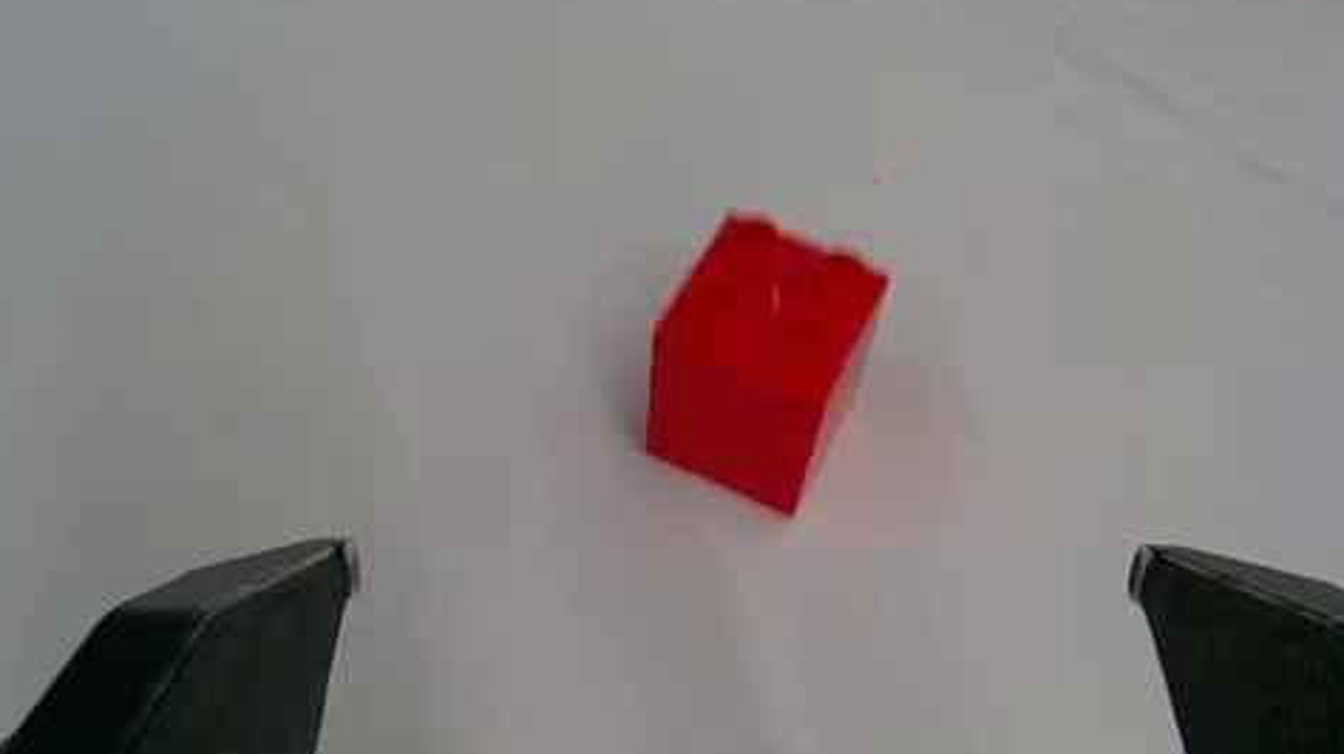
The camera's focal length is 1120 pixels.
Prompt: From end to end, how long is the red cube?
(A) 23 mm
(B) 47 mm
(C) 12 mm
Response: B

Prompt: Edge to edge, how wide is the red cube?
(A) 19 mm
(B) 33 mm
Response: B

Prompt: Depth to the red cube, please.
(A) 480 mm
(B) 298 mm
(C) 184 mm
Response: C

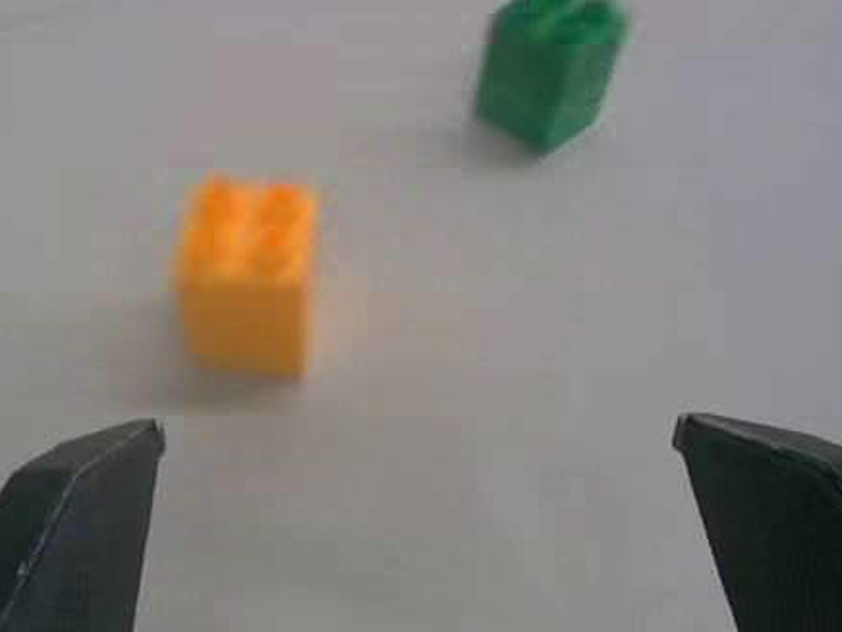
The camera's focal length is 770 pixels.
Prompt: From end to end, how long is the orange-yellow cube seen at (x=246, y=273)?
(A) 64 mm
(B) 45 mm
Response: B

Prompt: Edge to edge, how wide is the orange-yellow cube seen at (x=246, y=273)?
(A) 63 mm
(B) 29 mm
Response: B

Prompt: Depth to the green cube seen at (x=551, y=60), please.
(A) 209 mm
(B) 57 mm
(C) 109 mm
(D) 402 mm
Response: A

